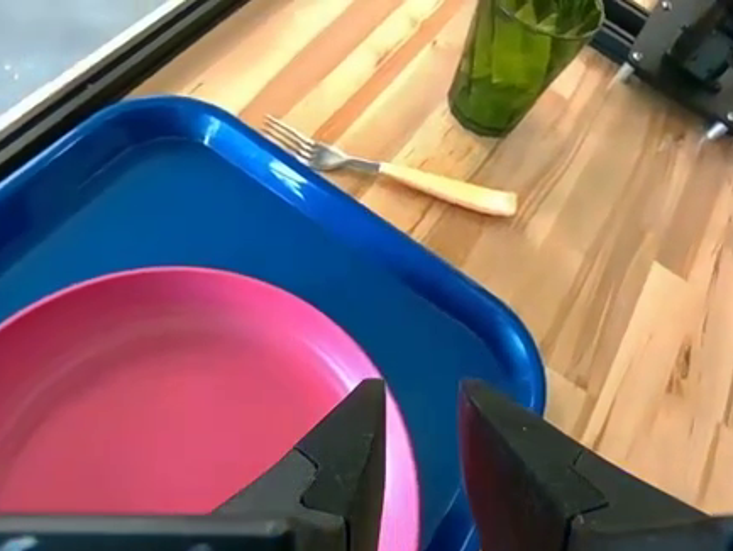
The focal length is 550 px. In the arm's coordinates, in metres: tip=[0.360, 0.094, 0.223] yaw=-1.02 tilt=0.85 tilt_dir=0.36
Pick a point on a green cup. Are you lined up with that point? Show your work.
Green cup: pixel (530, 34)
Spot straight below the gripper: (311, 528)
Offset right in the image ≈ 0.122 m
Offset up in the image ≈ 0.305 m
Image right, in the arm's axes = (cos(yaw), sin(yaw)) = (cos(-1.02), sin(-1.02)) = (0.523, -0.852)
Image up, in the arm's axes = (-sin(yaw), cos(yaw)) = (0.852, 0.523)
Move = offset right × image right + offset up × image up = 0.122 × (0.523, -0.852) + 0.305 × (0.852, 0.523) = (0.324, 0.056) m
Target = tip + move = (0.360, 0.094) + (0.324, 0.056) = (0.684, 0.150) m
Distance to move = √(0.324² + 0.056²) = 0.329 m
Lined up (within 0.02 m)? 0.329 ≥ 0.02, so no
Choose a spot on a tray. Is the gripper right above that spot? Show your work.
Tray: pixel (161, 187)
Spot straight below the gripper: (311, 528)
Offset right in the image ≈ -0.116 m
Offset up in the image ≈ 0.214 m
Image right, in the arm's axes = (cos(yaw), sin(yaw)) = (cos(-1.02), sin(-1.02)) = (0.523, -0.852)
Image up, in the arm's axes = (-sin(yaw), cos(yaw)) = (0.852, 0.523)
Move = offset right × image right + offset up × image up = -0.116 × (0.523, -0.852) + 0.214 × (0.852, 0.523) = (0.122, 0.211) m
Target = tip + move = (0.360, 0.094) + (0.122, 0.211) = (0.482, 0.305) m
Distance to move = √(0.122² + 0.211²) = 0.244 m
Lined up (within 0.02 m)? 0.244 ≥ 0.02, so no
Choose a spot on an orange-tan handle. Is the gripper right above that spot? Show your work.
Orange-tan handle: pixel (484, 200)
Spot straight below the gripper: (311, 528)
Offset right in the image ≈ 0.120 m
Offset up in the image ≈ 0.237 m
Image right, in the arm's axes = (cos(yaw), sin(yaw)) = (cos(-1.02), sin(-1.02)) = (0.523, -0.852)
Image up, in the arm's axes = (-sin(yaw), cos(yaw)) = (0.852, 0.523)
Move = offset right × image right + offset up × image up = 0.120 × (0.523, -0.852) + 0.237 × (0.852, 0.523) = (0.265, 0.022) m
Target = tip + move = (0.360, 0.094) + (0.265, 0.022) = (0.625, 0.116) m
Distance to move = √(0.265² + 0.022²) = 0.266 m
Lined up (within 0.02 m)? 0.266 ≥ 0.02, so no
